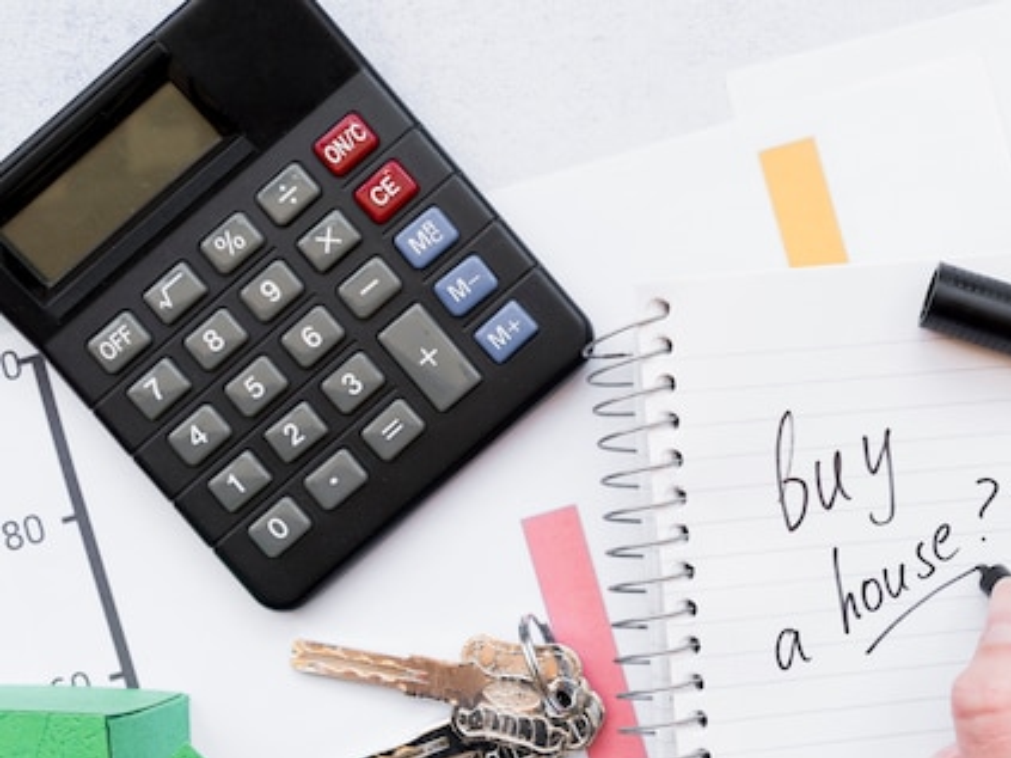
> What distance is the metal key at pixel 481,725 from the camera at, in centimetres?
Looks like 46.7 cm.
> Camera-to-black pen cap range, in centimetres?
Approximately 45.3 cm.
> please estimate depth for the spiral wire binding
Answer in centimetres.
46.1 cm or so.
